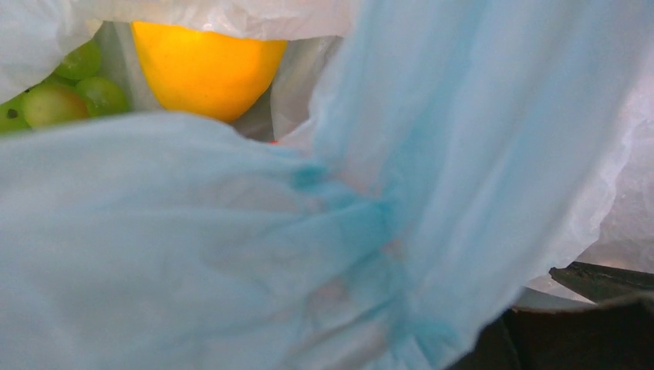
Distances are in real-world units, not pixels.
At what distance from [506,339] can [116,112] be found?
0.148 m

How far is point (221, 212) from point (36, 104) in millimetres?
74

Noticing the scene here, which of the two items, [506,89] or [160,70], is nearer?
[160,70]

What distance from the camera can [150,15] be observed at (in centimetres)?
9.6

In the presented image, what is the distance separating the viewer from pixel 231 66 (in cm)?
10.6

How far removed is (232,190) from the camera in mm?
112

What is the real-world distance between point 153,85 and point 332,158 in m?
0.068

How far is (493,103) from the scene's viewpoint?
130 mm

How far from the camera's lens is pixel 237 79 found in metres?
0.111

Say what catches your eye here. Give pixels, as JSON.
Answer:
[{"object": "yellow fruit", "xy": [204, 65]}]

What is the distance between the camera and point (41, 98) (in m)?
0.112

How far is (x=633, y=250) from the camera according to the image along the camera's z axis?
18.2cm

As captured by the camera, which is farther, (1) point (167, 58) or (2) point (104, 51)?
(2) point (104, 51)

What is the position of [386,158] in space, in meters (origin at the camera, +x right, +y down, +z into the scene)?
(0.023, -0.011, 0.128)

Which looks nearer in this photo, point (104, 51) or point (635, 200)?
point (104, 51)

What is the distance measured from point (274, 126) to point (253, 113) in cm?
1.4

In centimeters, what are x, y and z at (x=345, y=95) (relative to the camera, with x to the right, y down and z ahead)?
(0.7, -3.4, 12.2)

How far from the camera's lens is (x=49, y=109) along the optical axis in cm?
11.2
